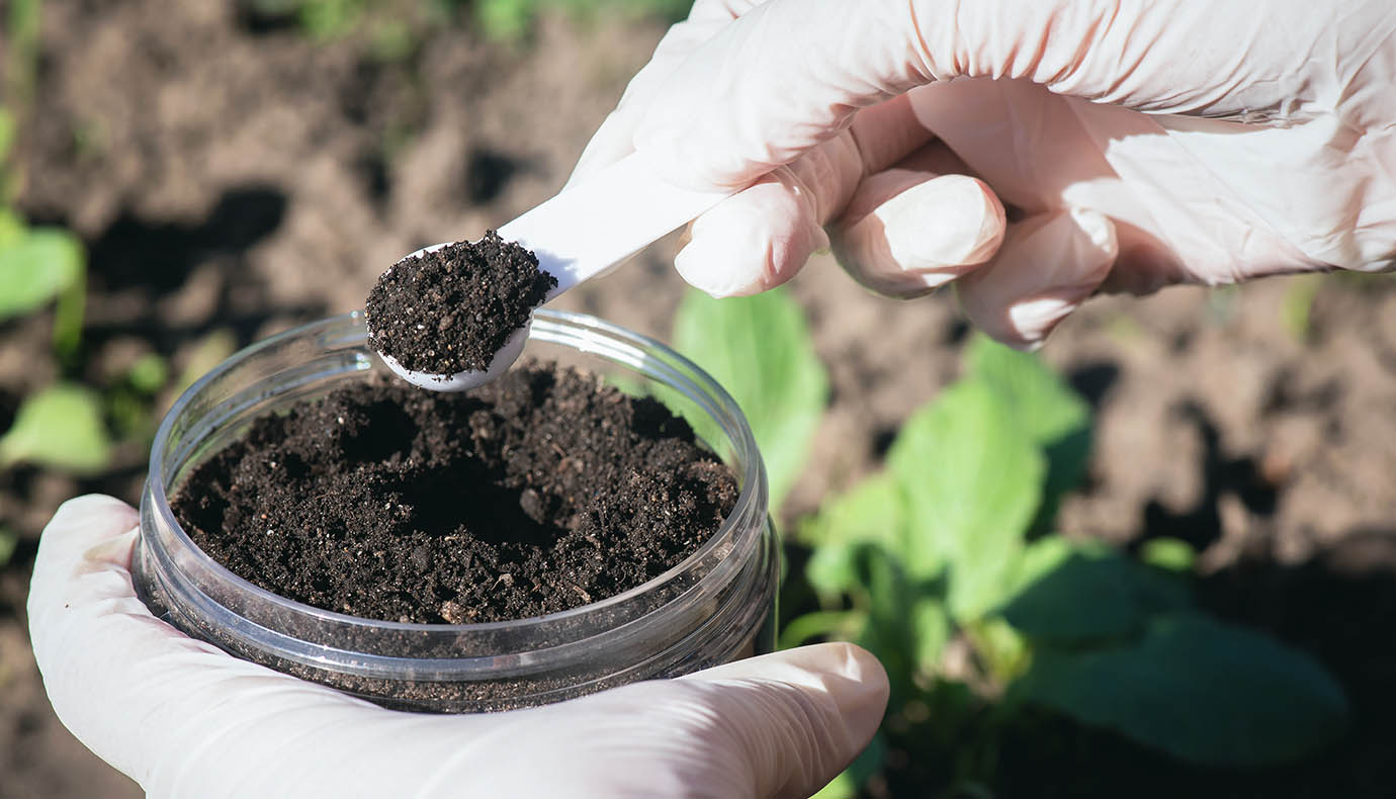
How far does the camera sit from the clear plastic container?
A: 21 centimetres B: 37 centimetres C: 7 centimetres D: 12 centimetres
A
Report the depth value at the broad green leaf at (1198, 693).
A: 74 centimetres B: 35 centimetres
B
distance from camera to the point at (136, 674)?
A: 136 centimetres B: 41 centimetres C: 74 centimetres D: 22 centimetres
D
